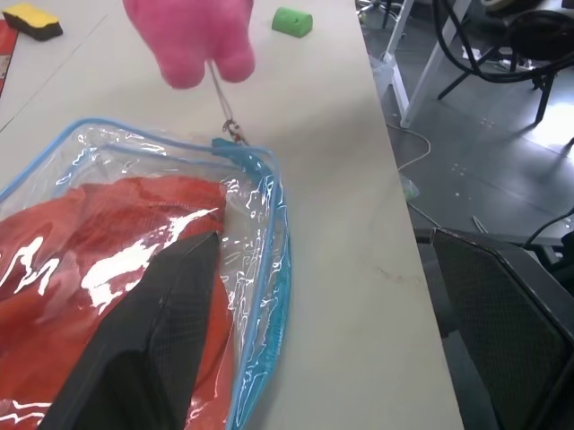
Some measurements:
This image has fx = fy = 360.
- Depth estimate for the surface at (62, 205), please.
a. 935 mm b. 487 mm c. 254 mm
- c.
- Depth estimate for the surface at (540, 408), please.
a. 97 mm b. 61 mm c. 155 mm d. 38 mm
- b.
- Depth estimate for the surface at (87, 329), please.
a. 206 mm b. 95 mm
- a.
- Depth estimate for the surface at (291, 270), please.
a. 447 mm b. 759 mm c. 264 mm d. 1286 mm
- c.
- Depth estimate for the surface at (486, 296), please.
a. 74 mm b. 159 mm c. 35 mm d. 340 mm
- a.
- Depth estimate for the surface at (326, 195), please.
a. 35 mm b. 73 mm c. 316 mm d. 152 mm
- c.
